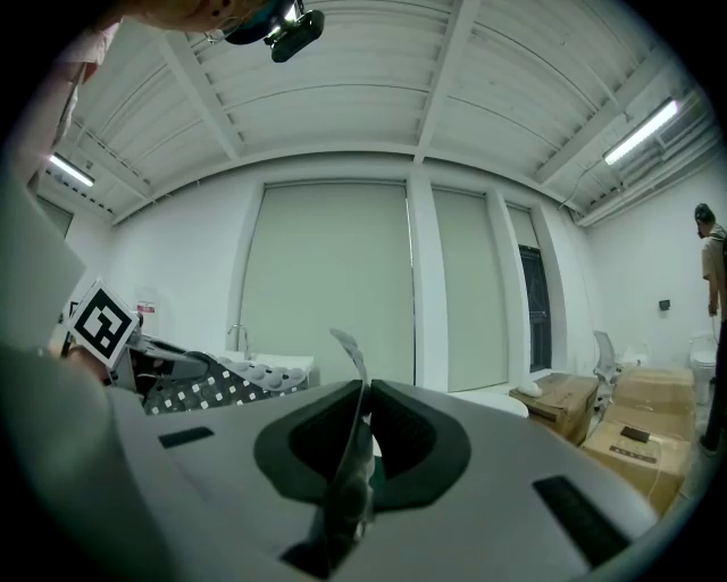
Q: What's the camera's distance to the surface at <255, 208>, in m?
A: 1.476 meters
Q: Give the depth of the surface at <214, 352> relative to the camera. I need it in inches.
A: 43.3 inches
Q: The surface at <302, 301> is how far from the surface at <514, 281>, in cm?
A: 197.5 centimeters
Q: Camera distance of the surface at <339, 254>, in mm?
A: 1476 millimeters
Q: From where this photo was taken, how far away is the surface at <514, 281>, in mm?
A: 1377 millimeters
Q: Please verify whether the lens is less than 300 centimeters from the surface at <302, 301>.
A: Yes
